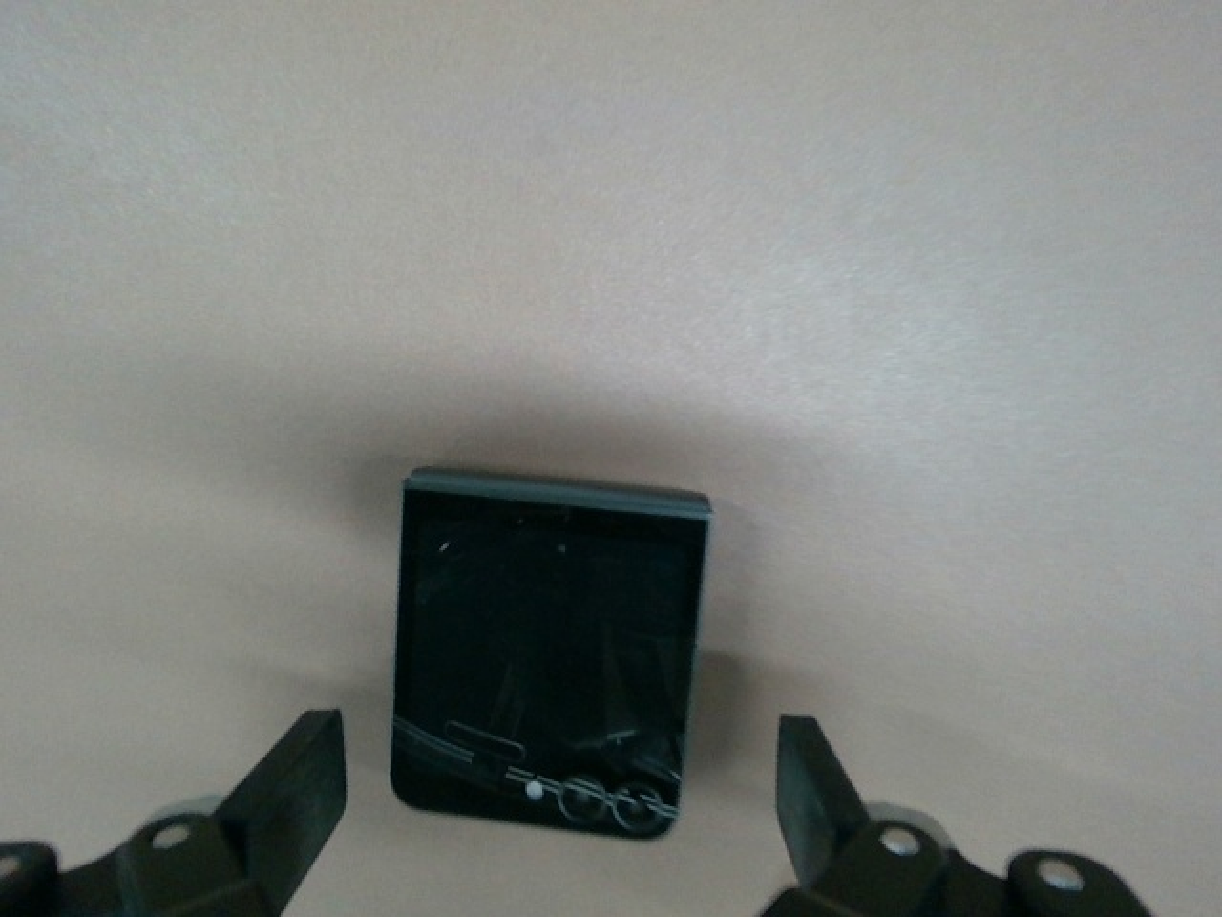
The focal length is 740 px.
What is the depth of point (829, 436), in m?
0.180
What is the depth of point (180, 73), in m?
0.184
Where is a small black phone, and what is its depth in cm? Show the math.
Pixel: (548, 593)
Edge pixels: (526, 821), (559, 481)
Size in pixels = sqrt((559 - 526)^2 + (821 - 481)^2) = 342 px
Real size: about 8.2 cm
Depth = focal length * real size / size in pixels = 740 * 8.2 / 342 = 17.7 cm
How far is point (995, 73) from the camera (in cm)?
16.9
